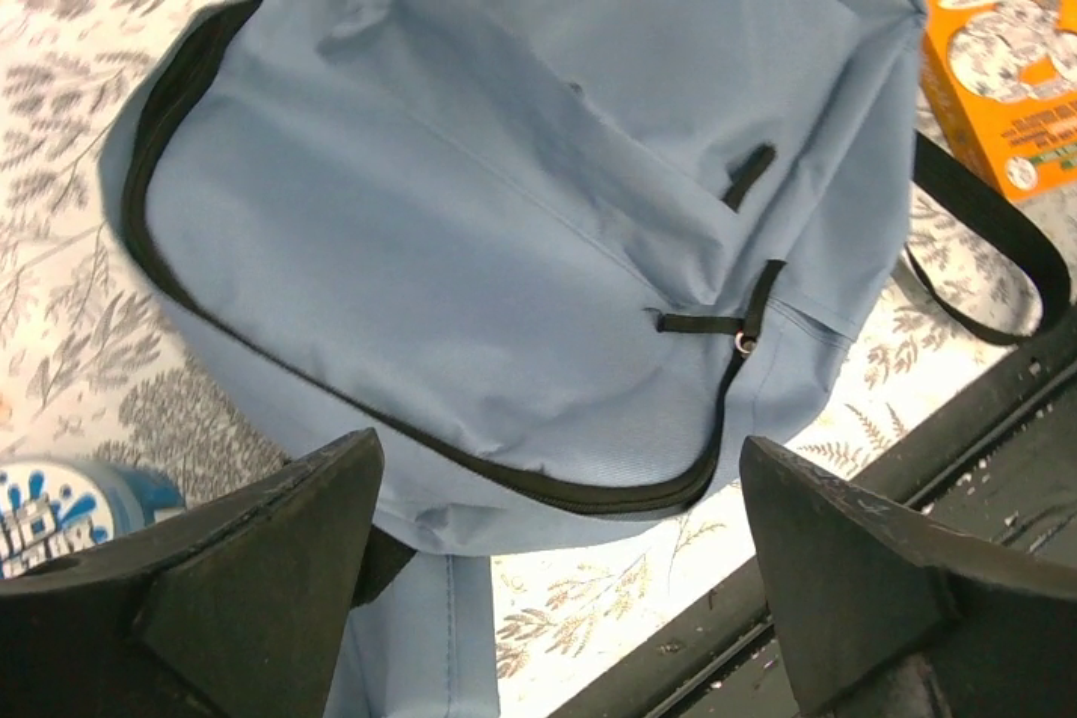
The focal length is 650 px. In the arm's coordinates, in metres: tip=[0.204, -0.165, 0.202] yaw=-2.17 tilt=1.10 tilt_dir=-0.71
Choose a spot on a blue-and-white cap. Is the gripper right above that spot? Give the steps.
Blue-and-white cap: at (20, 521)
Where the gripper would land: (510, 471)
Offset right in the image ≈ -0.170 m
Offset up in the image ≈ -0.018 m
Image right, in the arm's axes = (cos(yaw), sin(yaw)) = (cos(-2.17), sin(-2.17)) = (-0.564, -0.826)
Image up, in the arm's axes = (-sin(yaw), cos(yaw)) = (0.826, -0.564)
Move = offset right * image right + offset up * image up = -0.170 * (-0.564, -0.826) + (-0.018) * (0.826, -0.564) = (0.081, 0.151) m
Goal = tip + move = (0.204, -0.165) + (0.081, 0.151) = (0.285, -0.014) m
Distance to move = sqrt(0.081^2 + 0.151^2) = 0.171 m
Lined up (within 0.02 m)? 0.171 >= 0.02, so no
